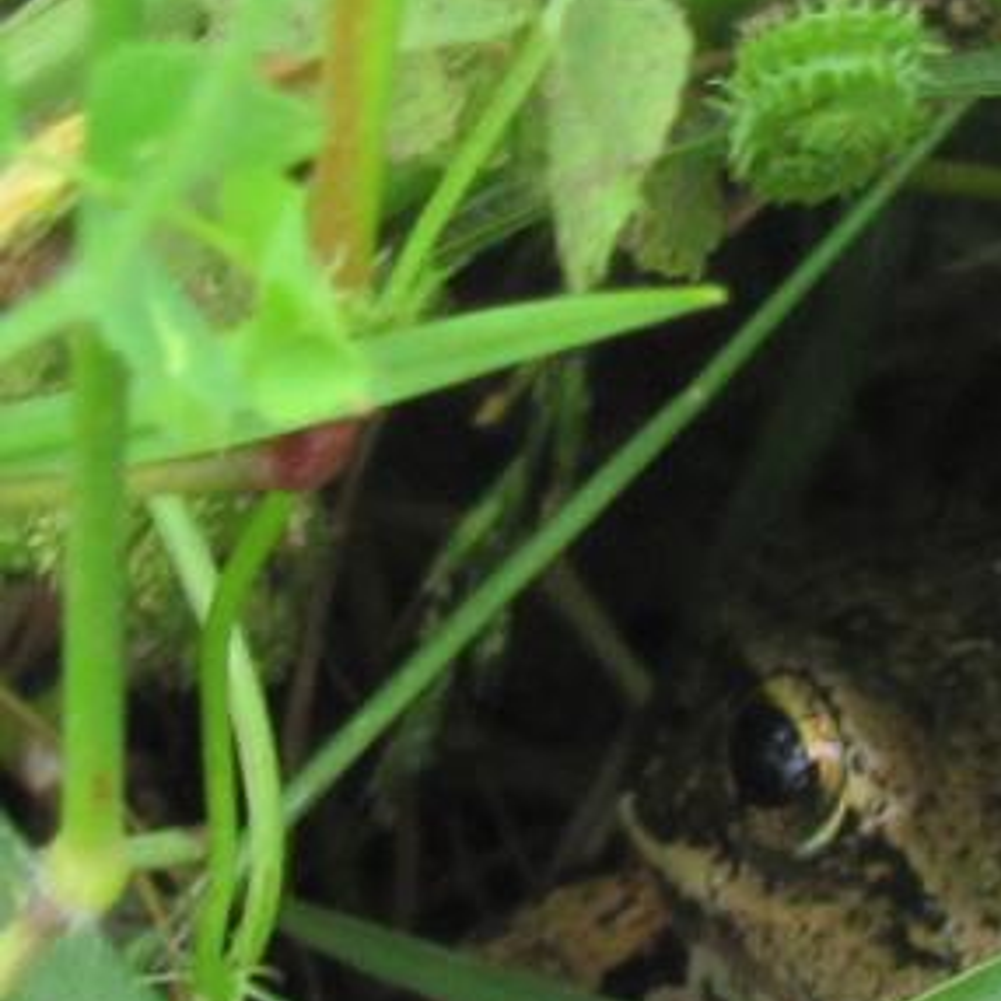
Operator: what depth is the frog at pixel column 911, row 771 at
A rough figure will do.
Robot: Approx. 174 mm
Operator: I need to know which is nearer the camera, the point at column 351, row 204 or the green grass blade at pixel column 589, row 498.
Robot: The point at column 351, row 204
Operator: Depth to the point at column 642, row 876, please. A rough figure will do.
Robot: Approx. 191 mm
Operator: I want to know how far the point at column 652, row 960 is from the camera. A rough figure will do.
Robot: Approx. 189 mm
